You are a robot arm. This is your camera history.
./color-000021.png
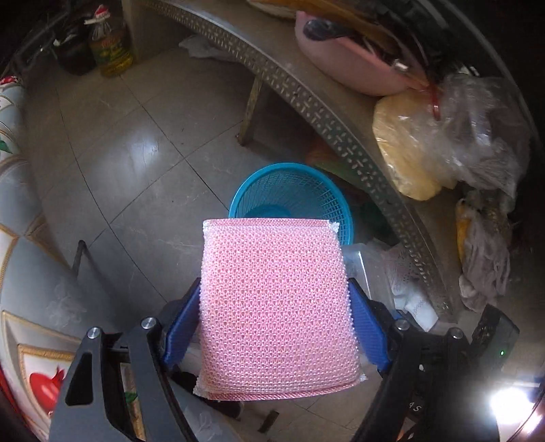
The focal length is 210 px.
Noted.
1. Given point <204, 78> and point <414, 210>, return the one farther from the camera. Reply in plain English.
The farther one is point <204, 78>.
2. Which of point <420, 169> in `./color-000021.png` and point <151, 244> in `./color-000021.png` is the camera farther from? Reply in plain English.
That would be point <151, 244> in `./color-000021.png`.
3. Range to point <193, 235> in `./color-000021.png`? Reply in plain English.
It's about 52.9 centimetres away.
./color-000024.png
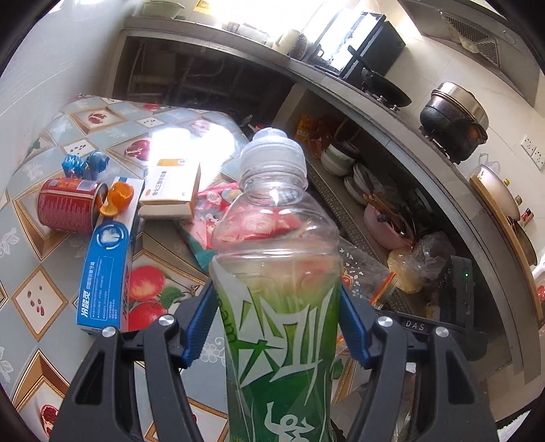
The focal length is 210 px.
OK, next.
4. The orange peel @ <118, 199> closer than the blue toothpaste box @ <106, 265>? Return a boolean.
false
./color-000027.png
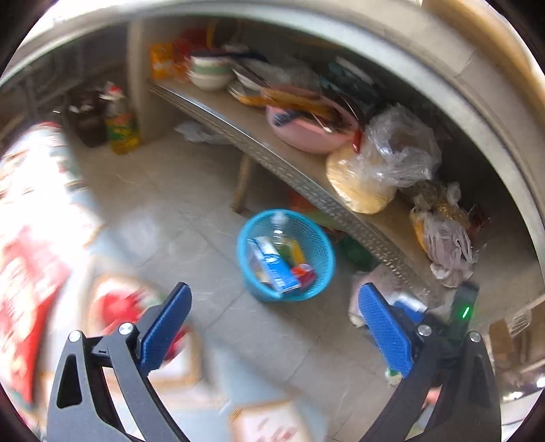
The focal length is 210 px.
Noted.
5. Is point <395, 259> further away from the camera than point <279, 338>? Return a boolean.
false
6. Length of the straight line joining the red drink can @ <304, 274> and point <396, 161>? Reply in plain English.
Roughly 34.7 centimetres.
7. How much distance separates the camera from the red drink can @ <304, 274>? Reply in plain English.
Somewhere near 52.5 centimetres.
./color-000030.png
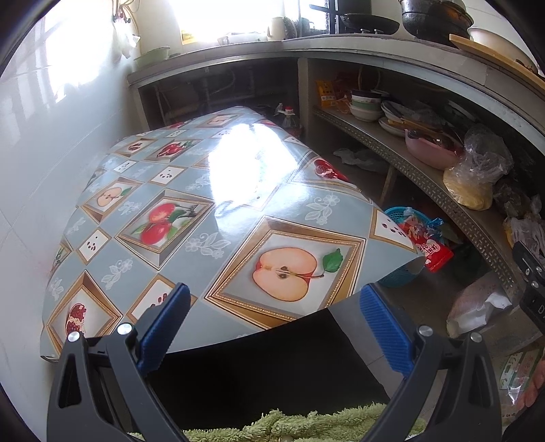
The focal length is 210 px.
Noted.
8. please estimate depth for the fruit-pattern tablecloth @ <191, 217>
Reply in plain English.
The depth is 28.4 centimetres.
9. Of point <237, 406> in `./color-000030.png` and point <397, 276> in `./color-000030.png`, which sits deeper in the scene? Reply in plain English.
That's point <397, 276> in `./color-000030.png`.
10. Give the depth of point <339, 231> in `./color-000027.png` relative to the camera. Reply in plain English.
That's 71.2 centimetres.
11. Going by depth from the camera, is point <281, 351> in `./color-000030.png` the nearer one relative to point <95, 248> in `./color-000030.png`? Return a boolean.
true
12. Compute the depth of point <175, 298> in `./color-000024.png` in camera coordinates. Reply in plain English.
It's 20.3 centimetres away.
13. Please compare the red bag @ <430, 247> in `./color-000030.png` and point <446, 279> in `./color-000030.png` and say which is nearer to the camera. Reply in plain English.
The red bag @ <430, 247> in `./color-000030.png` is nearer the lens.
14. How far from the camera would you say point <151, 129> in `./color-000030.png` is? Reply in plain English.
About 108.0 centimetres.
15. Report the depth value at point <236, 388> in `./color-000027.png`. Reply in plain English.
Point <236, 388> in `./color-000027.png` sits about 47.8 centimetres away.
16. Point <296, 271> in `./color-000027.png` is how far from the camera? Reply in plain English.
The depth is 53.6 centimetres.
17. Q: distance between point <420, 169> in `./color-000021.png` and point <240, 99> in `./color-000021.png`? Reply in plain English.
My estimate is 61.1 centimetres.
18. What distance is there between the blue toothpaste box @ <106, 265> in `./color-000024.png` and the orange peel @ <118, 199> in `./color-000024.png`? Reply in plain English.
Best guess: 7.4 centimetres.
